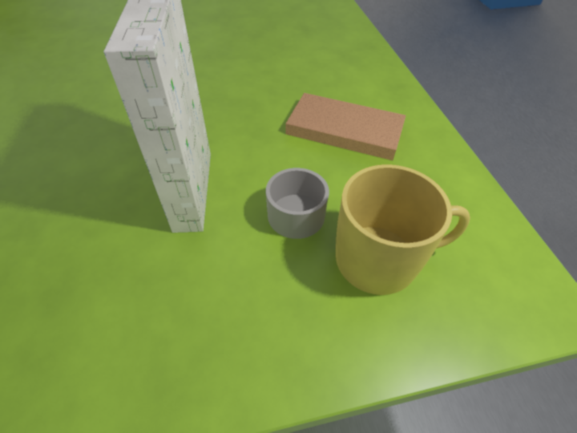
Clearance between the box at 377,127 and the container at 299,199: 103 mm
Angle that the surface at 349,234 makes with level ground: 89 degrees
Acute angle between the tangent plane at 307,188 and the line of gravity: 1 degree
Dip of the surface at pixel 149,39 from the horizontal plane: 0 degrees
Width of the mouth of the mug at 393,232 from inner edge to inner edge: 91 mm
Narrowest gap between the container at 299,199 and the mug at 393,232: 23 mm
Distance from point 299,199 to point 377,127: 166 mm
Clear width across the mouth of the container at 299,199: 62 mm
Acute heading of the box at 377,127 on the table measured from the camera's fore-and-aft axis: 71 degrees
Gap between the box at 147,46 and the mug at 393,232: 151 mm
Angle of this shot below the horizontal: 51 degrees
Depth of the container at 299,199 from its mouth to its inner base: 42 mm
